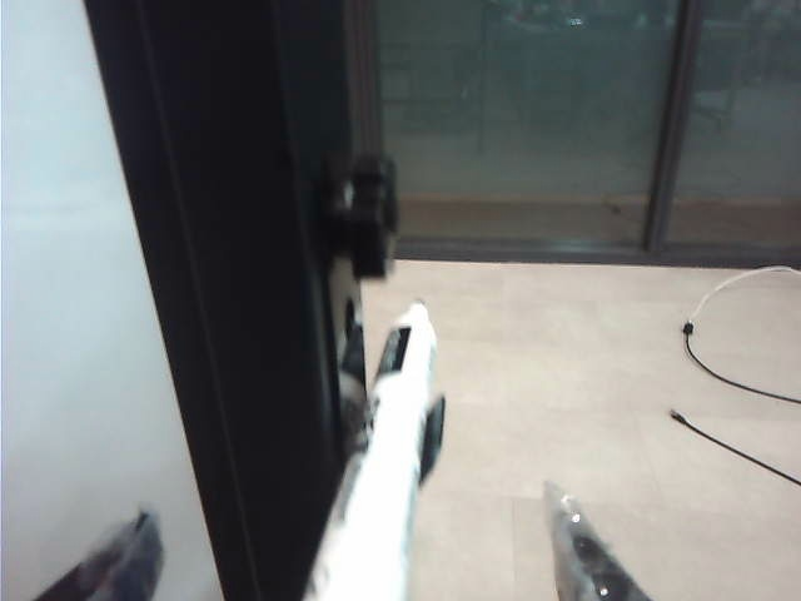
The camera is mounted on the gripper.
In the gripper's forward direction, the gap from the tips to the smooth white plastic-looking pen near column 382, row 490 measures 0.9 cm.
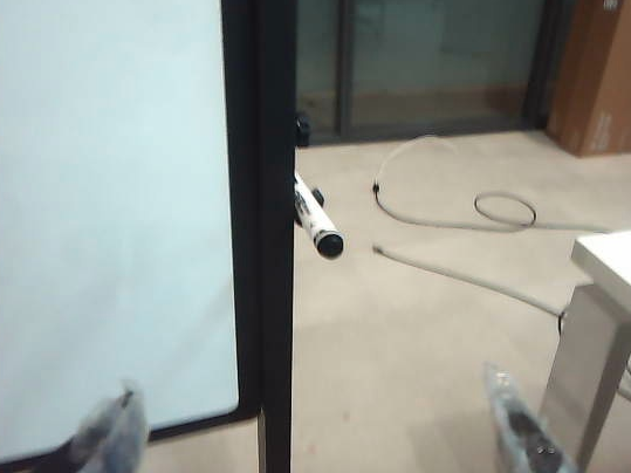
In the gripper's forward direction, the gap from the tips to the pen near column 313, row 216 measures 19.1 cm.
